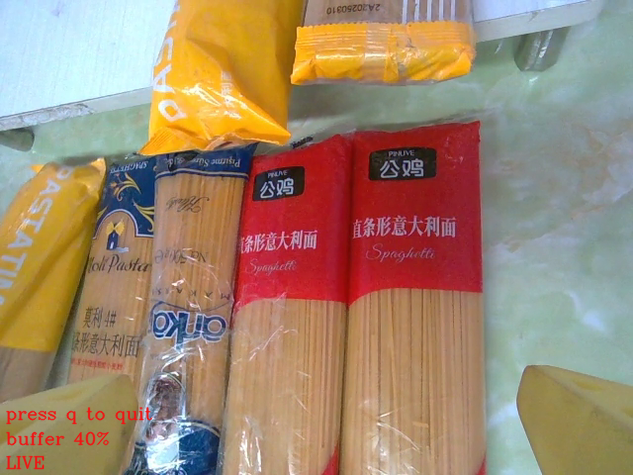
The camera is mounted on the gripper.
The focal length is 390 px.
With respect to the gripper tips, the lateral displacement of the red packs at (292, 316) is 1.7 cm to the left.
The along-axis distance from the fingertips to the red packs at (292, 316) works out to 11.3 cm.
